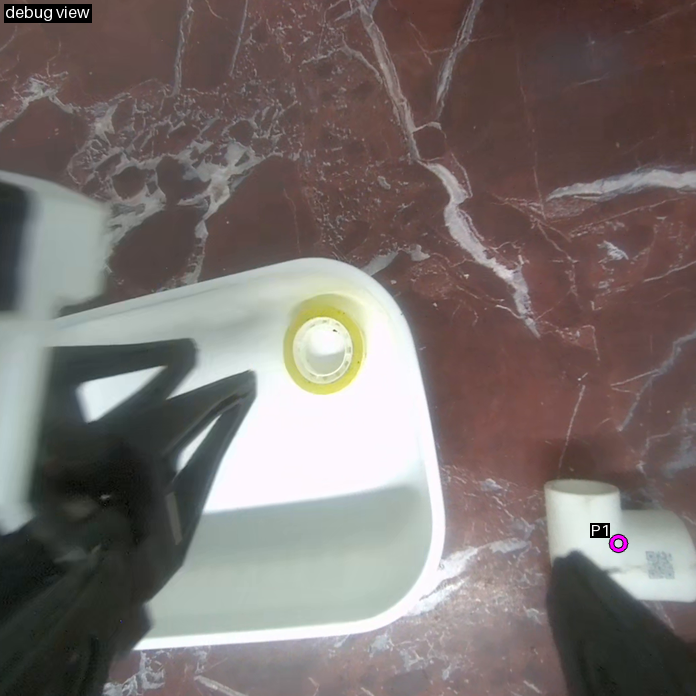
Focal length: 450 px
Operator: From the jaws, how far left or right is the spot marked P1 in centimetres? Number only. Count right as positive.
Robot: 13.5
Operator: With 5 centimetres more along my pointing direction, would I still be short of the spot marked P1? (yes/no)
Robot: yes
